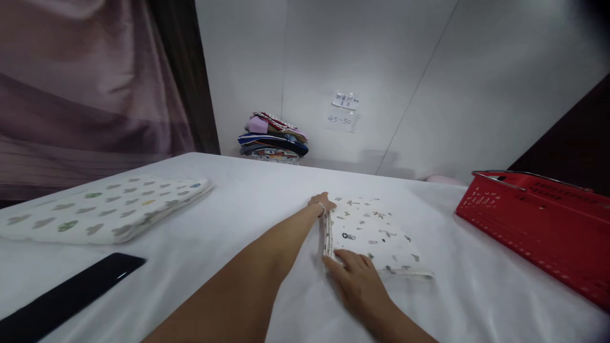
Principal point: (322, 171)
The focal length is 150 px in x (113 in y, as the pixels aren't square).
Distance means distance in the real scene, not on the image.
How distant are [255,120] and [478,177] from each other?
1191 mm

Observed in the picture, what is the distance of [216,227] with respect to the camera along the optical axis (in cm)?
38.6

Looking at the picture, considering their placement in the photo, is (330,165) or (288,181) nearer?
(288,181)

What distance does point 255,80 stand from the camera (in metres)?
0.999

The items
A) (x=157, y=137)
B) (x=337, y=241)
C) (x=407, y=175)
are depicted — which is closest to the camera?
(x=337, y=241)

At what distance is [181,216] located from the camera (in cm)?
41.6

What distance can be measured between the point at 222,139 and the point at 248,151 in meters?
0.428

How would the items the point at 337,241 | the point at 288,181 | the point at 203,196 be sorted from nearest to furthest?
the point at 337,241, the point at 203,196, the point at 288,181

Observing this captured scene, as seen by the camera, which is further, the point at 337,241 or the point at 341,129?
the point at 341,129

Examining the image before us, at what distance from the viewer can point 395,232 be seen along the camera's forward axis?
424 millimetres

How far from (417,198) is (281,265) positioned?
26.08 inches

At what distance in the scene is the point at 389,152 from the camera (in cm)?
149.6

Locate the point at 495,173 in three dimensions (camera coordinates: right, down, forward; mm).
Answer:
(659, 9, 564)

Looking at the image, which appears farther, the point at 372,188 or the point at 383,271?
the point at 372,188

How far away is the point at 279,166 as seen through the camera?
0.791m

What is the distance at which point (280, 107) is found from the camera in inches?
44.49

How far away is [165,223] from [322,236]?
1.366ft

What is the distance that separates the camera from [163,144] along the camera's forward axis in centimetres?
116.3

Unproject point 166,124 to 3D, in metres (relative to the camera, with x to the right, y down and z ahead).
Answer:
(-1.236, -0.497, 1.162)

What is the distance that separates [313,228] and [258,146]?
0.817 m

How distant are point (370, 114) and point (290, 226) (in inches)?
52.07

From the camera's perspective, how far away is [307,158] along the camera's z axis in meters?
1.429

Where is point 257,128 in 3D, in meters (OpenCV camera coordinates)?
(-0.422, -0.370, 0.953)
